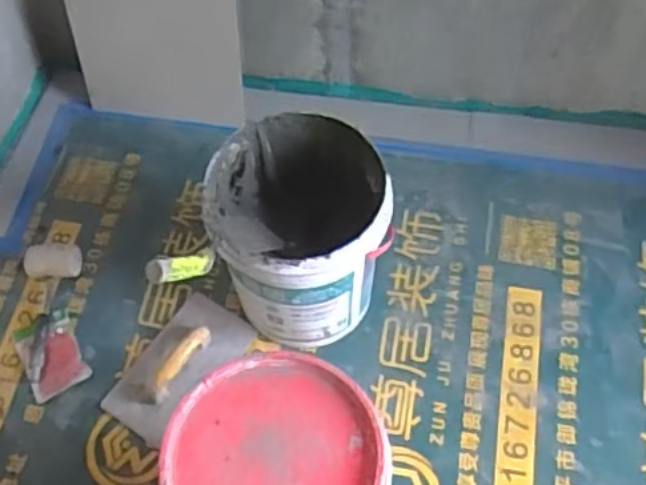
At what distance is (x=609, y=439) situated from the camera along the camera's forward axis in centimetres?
137.5

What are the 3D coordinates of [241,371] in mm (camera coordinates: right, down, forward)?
(-119, 188, 1109)

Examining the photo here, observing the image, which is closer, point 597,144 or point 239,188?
point 239,188

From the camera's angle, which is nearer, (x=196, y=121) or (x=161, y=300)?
(x=161, y=300)

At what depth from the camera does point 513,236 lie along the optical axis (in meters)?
1.565

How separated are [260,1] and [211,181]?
20.70 inches

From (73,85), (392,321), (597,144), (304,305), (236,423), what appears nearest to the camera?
(236,423)

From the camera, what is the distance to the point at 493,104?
5.586ft

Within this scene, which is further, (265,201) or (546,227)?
(546,227)

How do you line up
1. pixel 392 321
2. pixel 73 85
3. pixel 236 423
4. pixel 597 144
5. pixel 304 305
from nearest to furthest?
pixel 236 423 < pixel 304 305 < pixel 392 321 < pixel 597 144 < pixel 73 85

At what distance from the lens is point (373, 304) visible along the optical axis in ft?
5.002

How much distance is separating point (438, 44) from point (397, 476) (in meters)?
0.877

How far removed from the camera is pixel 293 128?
136.0 centimetres

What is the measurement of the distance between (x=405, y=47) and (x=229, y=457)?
0.971 metres

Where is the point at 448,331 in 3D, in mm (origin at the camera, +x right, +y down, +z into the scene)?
(243, 172, 1492)

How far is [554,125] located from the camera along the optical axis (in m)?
1.717

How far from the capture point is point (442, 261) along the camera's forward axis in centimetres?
157.7

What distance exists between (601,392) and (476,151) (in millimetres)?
585

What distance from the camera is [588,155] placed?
1669mm

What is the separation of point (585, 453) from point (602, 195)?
55.8 centimetres

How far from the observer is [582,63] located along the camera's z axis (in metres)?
1.573

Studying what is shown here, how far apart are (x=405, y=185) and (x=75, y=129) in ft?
2.626

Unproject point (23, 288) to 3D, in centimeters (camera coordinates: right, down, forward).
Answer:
(-62.1, 9.5, 156.1)
